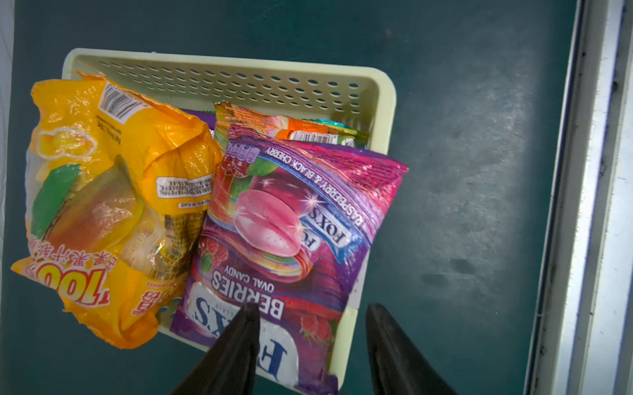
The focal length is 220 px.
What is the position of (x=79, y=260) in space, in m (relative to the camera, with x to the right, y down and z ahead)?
(-0.157, 0.044, 0.149)

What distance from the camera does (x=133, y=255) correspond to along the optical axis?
0.149 meters

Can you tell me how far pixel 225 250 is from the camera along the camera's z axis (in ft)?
0.460

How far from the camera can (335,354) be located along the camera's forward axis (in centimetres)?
14.6

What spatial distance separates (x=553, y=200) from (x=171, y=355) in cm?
43.1

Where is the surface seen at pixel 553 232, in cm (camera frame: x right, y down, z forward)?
(20.2, 3.3, 18.6)

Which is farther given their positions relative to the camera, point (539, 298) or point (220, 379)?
point (539, 298)

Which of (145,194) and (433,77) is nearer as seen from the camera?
(145,194)

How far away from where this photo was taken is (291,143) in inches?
5.75

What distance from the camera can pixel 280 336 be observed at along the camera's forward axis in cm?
12.9

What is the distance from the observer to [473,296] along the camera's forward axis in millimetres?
200

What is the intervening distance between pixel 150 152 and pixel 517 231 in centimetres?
28.7

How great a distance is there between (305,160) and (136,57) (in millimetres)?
158

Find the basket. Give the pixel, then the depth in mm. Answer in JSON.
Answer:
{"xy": [239, 81], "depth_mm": 176}

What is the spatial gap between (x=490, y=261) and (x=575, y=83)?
15.3 cm

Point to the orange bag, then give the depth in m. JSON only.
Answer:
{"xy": [102, 191], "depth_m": 0.150}

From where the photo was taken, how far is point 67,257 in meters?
0.149

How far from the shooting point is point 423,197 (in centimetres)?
20.8
